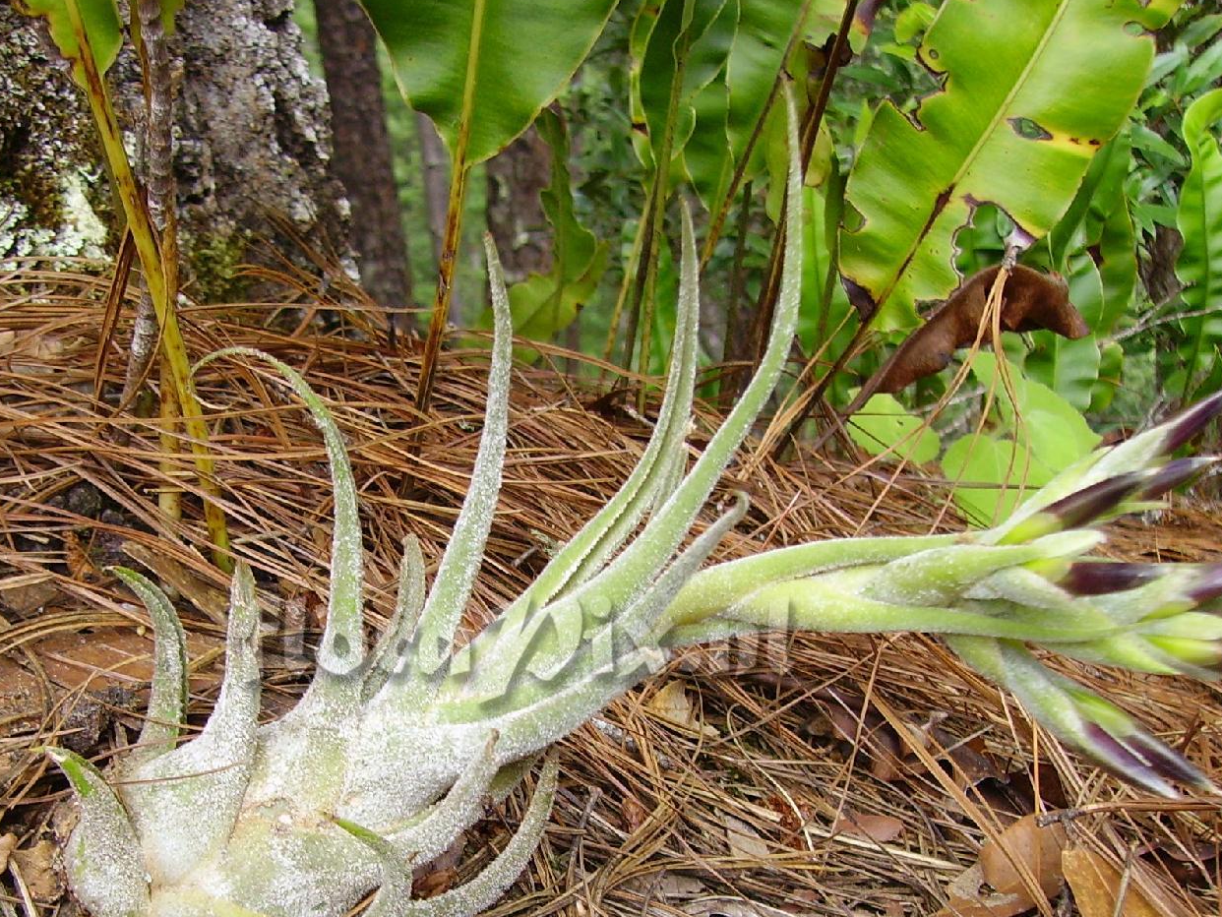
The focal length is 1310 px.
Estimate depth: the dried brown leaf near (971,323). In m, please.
0.404 metres
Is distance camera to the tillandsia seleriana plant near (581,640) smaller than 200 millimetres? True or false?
False
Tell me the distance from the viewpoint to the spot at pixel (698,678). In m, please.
0.352 metres
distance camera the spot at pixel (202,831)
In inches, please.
10.3 inches
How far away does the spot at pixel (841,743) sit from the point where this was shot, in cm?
34.8 centimetres
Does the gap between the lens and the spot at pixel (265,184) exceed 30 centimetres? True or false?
True
